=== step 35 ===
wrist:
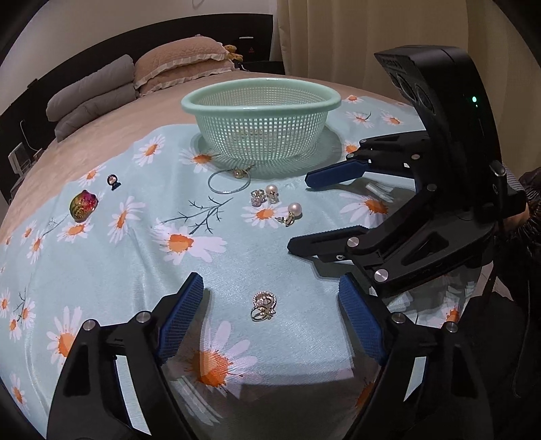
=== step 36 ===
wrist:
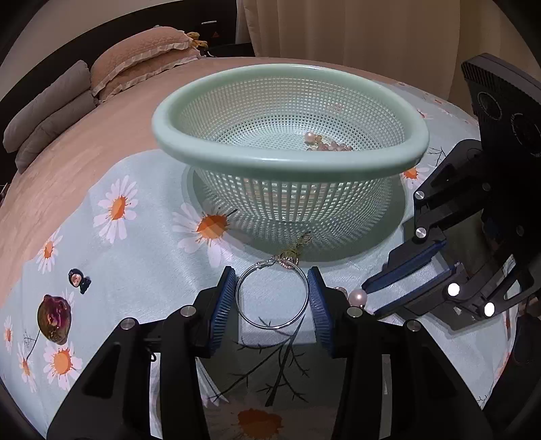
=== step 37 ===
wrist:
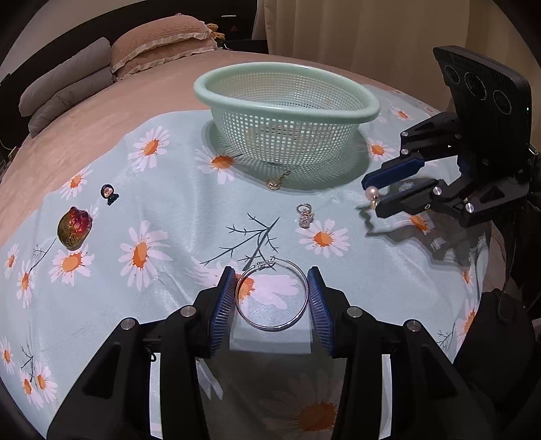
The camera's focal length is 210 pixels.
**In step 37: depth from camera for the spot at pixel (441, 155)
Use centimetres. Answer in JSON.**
{"answer_cm": 13.5}

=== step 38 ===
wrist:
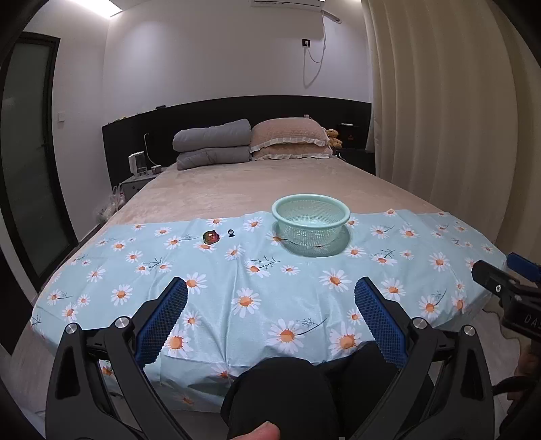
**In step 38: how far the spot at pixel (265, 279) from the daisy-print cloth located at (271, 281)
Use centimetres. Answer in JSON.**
{"answer_cm": 1.2}

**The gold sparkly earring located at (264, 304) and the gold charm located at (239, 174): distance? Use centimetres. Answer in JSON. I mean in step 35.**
{"answer_cm": 15.2}

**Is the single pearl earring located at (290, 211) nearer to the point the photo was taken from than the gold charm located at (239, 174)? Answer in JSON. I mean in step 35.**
{"answer": true}

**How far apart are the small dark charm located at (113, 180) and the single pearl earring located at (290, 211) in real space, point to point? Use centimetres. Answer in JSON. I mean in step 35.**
{"answer_cm": 23.2}

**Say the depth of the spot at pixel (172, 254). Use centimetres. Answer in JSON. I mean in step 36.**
{"answer_cm": 12.6}

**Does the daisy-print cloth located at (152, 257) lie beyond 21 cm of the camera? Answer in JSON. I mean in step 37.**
{"answer": false}

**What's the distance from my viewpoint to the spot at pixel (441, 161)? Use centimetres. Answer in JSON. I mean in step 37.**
{"answer_cm": 24.7}

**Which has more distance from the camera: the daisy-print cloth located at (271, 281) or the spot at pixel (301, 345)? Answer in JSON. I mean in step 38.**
{"answer": "daisy-print cloth located at (271, 281)"}

